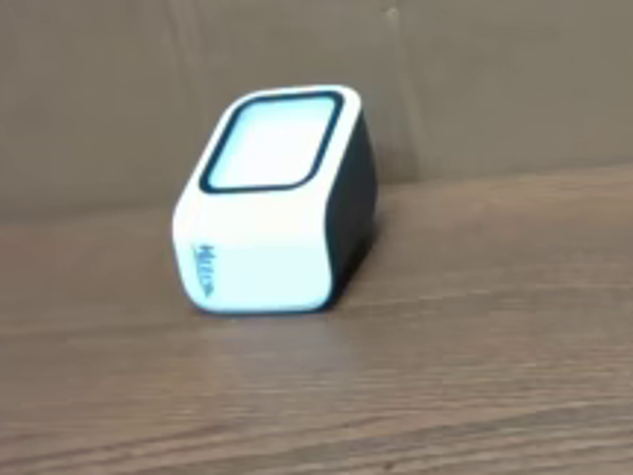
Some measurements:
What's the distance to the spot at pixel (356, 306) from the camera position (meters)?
It's about 0.523 m away.

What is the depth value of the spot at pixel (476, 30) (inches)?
I'd estimate 23.6 in.

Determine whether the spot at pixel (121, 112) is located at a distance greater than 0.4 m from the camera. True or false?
true

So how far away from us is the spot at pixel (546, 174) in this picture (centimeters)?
The camera is 61.9 cm from the spot at pixel (546, 174).

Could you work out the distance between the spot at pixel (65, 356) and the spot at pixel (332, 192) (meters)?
It's about 0.171 m.

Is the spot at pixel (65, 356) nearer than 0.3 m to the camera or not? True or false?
false

